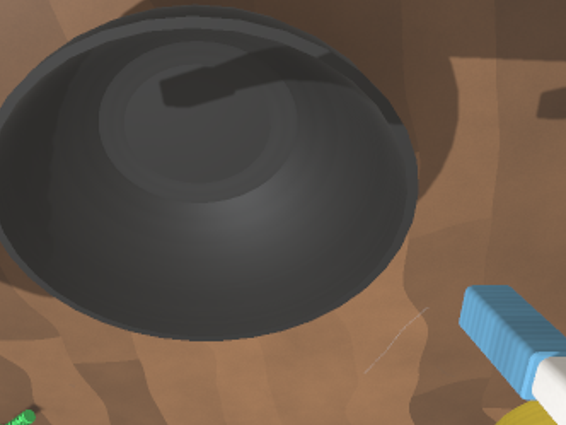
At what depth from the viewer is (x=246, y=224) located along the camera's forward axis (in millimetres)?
253

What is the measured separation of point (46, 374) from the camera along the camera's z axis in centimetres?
33.8

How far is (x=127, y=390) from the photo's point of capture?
349 mm

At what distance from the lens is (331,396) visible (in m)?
0.357

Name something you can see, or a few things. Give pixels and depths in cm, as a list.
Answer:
- bowl (200, 174): 24.6 cm

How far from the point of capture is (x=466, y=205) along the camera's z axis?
270 mm

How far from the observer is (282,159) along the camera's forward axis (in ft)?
0.795

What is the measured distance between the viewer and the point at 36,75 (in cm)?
16.4

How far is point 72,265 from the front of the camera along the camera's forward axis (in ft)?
0.755
